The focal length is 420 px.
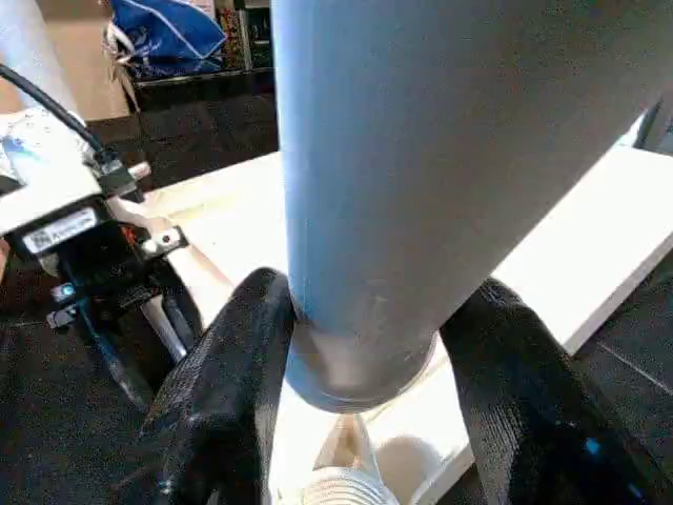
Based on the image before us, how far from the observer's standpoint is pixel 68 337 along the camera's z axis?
11.78 inches

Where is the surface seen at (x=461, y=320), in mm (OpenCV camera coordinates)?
(28, 14, 90)

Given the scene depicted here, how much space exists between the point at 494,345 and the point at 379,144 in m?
0.048

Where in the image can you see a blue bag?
(172, 37)

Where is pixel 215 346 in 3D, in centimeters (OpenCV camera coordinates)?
(-2.0, 1.5, 7.0)

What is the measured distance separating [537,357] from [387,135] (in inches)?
1.88

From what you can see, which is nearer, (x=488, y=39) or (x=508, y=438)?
(x=488, y=39)

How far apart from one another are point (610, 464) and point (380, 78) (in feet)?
0.188

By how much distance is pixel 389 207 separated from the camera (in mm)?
54

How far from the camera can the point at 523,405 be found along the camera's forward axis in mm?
66

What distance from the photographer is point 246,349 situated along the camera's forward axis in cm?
7.0

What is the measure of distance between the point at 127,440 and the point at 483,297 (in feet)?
0.737

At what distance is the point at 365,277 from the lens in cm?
6.7

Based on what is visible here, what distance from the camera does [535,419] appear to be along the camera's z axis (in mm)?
63

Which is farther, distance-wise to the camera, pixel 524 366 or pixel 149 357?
pixel 149 357

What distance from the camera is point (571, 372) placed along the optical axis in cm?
6.7

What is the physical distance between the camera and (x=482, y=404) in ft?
0.257

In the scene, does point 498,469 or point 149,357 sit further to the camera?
point 149,357
